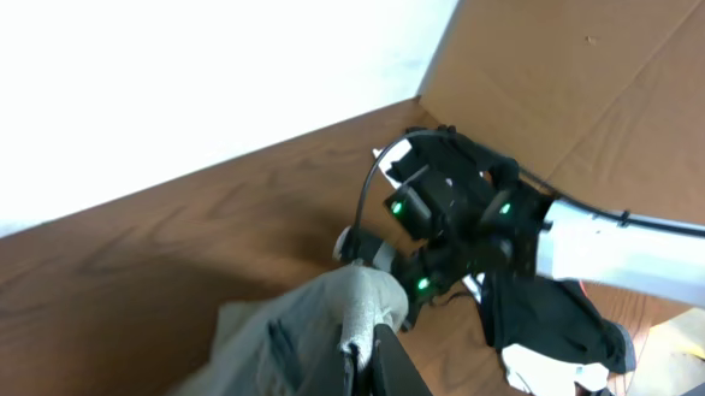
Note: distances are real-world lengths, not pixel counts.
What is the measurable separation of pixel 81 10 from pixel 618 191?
96.6cm

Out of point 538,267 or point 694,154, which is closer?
point 538,267

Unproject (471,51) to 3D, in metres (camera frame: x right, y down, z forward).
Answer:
(0.294, -0.363, 0.961)

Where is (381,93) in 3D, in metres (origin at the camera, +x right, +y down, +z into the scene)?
(0.076, -0.267, 0.999)

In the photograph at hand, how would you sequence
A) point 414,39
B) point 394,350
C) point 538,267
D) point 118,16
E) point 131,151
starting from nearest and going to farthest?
point 394,350 < point 538,267 < point 118,16 < point 131,151 < point 414,39

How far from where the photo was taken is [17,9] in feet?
1.323

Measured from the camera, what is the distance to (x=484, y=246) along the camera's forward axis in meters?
0.356

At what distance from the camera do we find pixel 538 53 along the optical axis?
84.7 centimetres

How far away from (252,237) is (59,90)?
1.083 feet

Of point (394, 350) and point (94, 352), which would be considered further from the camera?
point (94, 352)

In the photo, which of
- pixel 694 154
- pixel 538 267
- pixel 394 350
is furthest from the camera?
pixel 694 154

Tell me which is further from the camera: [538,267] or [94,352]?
[94,352]

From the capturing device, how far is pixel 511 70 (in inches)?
35.44

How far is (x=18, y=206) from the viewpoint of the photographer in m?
0.541

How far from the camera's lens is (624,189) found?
31.64 inches

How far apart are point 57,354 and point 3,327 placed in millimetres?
75

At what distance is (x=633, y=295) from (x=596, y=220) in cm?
68.5

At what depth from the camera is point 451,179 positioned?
34.19 inches

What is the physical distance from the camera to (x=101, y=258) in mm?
577

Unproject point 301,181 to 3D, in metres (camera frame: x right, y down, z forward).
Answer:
(-0.103, -0.034, 0.795)

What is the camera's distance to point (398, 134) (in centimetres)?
99.7

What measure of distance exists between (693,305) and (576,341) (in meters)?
0.444

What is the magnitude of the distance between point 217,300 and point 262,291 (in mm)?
68
